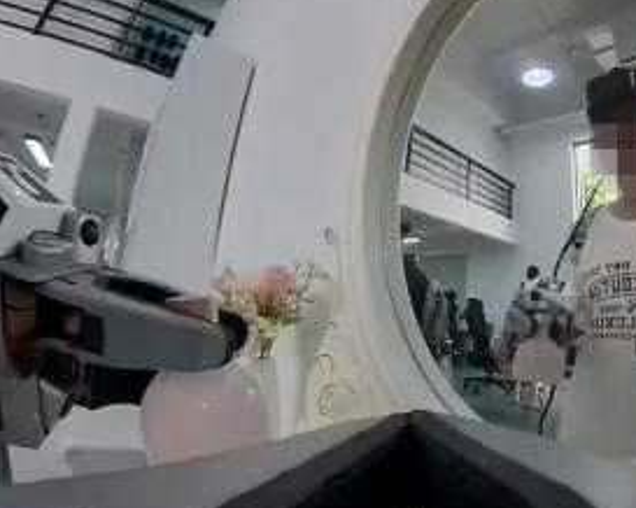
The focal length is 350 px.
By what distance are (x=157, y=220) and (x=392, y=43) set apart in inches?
36.35

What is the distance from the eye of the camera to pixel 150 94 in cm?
313.5

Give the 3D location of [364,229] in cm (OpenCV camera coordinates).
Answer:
(5.8, -3.1, 44.0)

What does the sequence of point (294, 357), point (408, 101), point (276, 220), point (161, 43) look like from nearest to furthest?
1. point (408, 101)
2. point (294, 357)
3. point (276, 220)
4. point (161, 43)

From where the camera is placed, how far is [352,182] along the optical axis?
0.465 m

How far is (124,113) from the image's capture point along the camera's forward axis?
9.956 feet

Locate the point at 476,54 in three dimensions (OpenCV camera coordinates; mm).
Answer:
(190, -257, 375)

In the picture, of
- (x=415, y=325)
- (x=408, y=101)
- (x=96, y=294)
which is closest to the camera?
(x=96, y=294)

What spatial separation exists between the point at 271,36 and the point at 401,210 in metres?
1.047

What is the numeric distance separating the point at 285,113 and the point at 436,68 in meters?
0.488

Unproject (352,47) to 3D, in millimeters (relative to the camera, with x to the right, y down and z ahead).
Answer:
(51, -384, 597)

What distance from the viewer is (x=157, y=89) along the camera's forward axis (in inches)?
124.46

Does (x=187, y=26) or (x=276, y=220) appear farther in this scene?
(x=187, y=26)

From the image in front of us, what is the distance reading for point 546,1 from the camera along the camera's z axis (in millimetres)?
292

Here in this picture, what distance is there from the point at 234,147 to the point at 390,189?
0.951 m

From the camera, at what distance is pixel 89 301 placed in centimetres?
16.7

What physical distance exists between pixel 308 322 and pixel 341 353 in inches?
3.85

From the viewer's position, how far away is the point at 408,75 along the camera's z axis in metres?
0.443

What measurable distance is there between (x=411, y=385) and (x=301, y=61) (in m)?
0.791

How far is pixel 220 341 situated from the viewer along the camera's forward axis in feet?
0.599

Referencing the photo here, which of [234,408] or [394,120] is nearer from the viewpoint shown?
[234,408]

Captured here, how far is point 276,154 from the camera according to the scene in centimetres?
83.3

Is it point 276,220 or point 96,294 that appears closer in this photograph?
point 96,294
